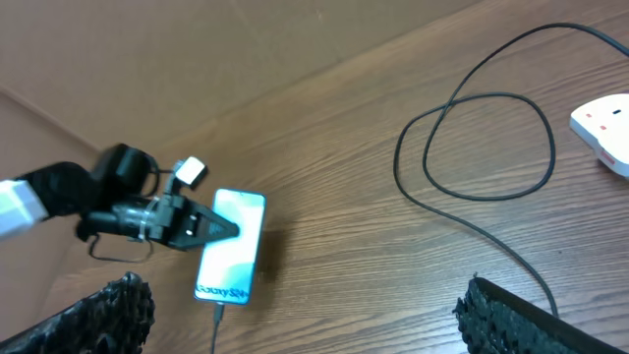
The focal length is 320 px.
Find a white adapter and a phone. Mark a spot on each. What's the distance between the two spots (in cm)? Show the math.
White adapter: at (600, 119), depth ≈ 37.2 cm
Phone: at (228, 260), depth ≈ 45.0 cm
Offset across the image ≈ 49.4 cm
Depth offset = 45.0 - 37.2 = 7.8 cm
Straight-line distance = √(offset across the image² + depth offset²) = √(49.4² + 7.8²) = 50.0 cm
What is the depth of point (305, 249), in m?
0.52
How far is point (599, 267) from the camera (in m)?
0.33
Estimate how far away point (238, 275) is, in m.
0.45
